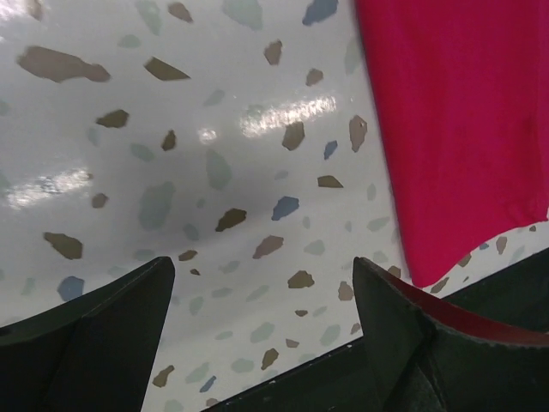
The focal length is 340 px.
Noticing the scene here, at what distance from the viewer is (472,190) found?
23.7 centimetres

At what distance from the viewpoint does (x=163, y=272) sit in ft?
0.443

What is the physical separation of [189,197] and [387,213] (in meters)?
0.131

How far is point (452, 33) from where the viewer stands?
0.599 feet

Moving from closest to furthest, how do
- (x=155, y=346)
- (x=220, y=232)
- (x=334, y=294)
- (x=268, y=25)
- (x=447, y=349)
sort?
(x=447, y=349) < (x=155, y=346) < (x=268, y=25) < (x=220, y=232) < (x=334, y=294)

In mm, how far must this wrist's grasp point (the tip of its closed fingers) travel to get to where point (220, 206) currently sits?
48

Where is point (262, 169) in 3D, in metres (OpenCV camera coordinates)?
(-0.009, -0.021, 0.181)

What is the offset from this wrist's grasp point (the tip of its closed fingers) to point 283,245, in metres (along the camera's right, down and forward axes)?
(0.010, -0.002, 0.058)

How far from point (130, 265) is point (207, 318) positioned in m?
0.060

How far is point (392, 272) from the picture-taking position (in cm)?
25.2

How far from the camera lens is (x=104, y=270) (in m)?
0.174

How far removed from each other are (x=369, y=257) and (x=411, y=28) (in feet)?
0.472

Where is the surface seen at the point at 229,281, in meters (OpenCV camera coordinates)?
(-0.031, 0.045, 0.204)

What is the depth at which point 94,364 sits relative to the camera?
0.084 m

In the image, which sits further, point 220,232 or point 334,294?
point 334,294

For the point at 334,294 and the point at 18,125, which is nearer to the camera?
the point at 18,125

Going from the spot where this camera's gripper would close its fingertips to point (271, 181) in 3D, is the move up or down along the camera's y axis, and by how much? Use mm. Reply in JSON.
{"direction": "up", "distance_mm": 39}

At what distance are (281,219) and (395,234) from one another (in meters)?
0.090

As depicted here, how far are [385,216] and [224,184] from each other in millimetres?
113

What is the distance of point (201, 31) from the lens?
0.144 meters

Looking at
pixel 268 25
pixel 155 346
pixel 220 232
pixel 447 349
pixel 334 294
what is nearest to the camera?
pixel 447 349

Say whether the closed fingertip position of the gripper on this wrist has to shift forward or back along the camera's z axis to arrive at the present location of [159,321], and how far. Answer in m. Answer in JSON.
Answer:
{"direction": "back", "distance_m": 0.019}

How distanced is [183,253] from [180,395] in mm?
114

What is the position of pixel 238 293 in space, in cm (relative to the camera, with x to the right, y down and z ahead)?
(-2.6, 5.4, 21.0)

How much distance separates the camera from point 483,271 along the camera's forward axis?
0.964 ft

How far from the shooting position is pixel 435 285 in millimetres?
278

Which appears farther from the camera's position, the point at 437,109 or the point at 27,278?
the point at 437,109
